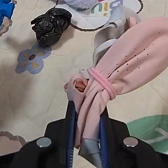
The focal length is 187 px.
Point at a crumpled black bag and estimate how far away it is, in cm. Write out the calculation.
Pixel: (52, 27)
Edge pixels: (36, 36), (71, 14)
Size in the image = √((71 − 36)² + (36 − 14)²) = 41 px
Physical size ≈ 7.8 cm
Distance from the camera = focal length × physical size ÷ size in the image = 187 × 7.8 ÷ 41 = 35.6 cm
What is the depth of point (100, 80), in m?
0.114
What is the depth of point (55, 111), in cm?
26.3
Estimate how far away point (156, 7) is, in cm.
32.0
